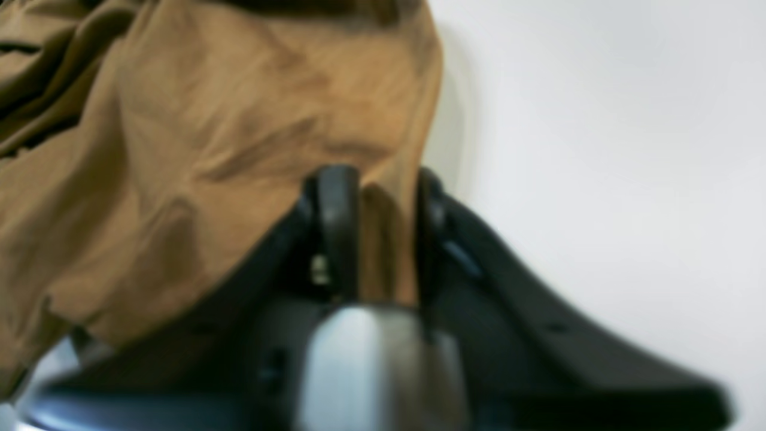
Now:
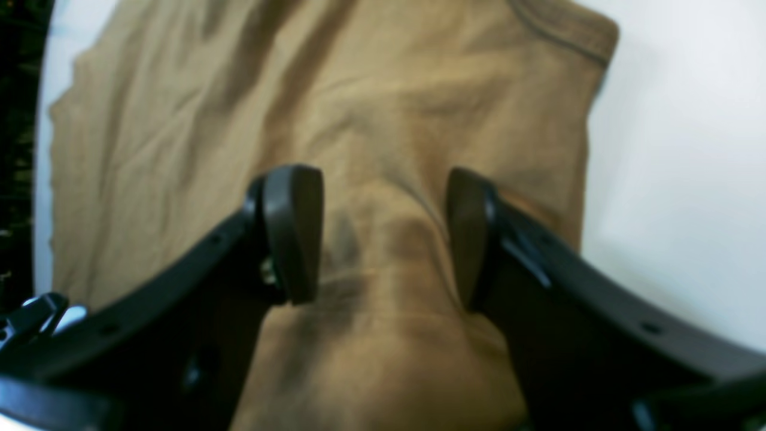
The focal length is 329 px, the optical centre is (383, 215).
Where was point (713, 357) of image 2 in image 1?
on the gripper
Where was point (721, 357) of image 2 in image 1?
on the gripper
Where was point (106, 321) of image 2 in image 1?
on the gripper
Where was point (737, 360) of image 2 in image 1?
on the gripper
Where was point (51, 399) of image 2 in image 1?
on the gripper
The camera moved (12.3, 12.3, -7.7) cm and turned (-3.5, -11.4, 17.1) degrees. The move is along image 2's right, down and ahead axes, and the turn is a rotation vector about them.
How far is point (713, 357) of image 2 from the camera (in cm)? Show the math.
Match in image 1: it moves with the camera, so can't triangulate
Depth by eye ≈ 4.5 cm
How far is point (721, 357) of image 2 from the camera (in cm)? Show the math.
Match in image 1: it moves with the camera, so can't triangulate
Depth by eye ≈ 4.5 cm
